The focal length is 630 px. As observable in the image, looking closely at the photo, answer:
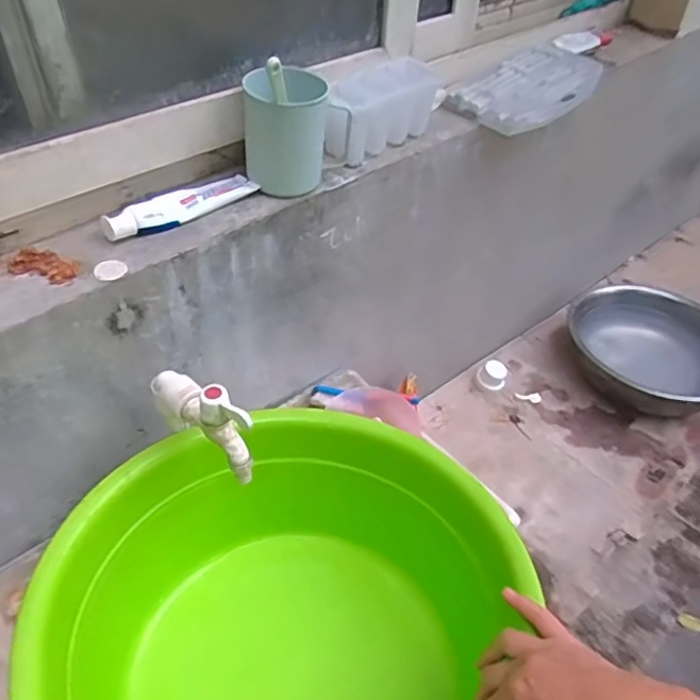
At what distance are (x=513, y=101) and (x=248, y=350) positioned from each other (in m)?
0.507

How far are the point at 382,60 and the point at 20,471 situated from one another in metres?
0.599

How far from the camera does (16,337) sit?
52.2 centimetres

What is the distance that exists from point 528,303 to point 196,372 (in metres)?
0.855

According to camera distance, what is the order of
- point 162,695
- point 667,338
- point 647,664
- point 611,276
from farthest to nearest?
point 611,276, point 667,338, point 647,664, point 162,695

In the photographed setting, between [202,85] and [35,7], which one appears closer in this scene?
[35,7]

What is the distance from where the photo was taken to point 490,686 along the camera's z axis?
474 millimetres

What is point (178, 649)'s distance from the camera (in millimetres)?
589

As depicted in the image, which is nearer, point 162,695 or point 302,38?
point 162,695

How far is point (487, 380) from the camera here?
4.126 ft

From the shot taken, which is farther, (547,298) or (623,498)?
(547,298)

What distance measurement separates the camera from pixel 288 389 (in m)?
0.858

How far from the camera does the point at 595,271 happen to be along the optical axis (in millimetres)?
1486

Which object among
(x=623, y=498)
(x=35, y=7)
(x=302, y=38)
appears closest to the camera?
(x=35, y=7)

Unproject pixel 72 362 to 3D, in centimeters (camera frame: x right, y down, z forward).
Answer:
(-25.5, 1.1, 57.9)

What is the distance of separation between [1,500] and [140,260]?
0.271 metres

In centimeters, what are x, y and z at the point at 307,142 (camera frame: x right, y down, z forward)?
(-4.3, -21.4, 64.8)

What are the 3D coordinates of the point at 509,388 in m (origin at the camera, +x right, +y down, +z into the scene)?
(0.326, 0.079, 1.288)

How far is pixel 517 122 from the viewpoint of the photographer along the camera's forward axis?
801mm

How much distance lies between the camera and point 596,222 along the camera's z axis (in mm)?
1362

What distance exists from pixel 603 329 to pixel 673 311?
0.492ft

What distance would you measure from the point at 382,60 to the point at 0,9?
0.410 m

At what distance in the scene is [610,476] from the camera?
3.826ft
